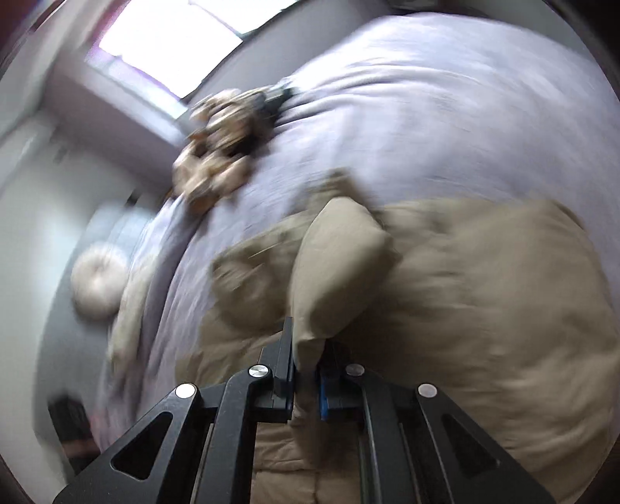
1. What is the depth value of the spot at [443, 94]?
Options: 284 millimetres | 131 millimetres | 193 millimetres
284 millimetres
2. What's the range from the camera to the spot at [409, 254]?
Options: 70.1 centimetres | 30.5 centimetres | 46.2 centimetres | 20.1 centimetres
20.1 centimetres
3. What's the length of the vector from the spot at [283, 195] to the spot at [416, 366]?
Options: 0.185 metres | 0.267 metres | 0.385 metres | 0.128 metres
0.385 metres
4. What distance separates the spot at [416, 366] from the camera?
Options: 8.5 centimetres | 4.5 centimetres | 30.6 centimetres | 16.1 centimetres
16.1 centimetres
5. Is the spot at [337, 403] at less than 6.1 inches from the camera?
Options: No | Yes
Yes
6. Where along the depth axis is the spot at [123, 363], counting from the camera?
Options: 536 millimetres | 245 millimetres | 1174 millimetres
536 millimetres
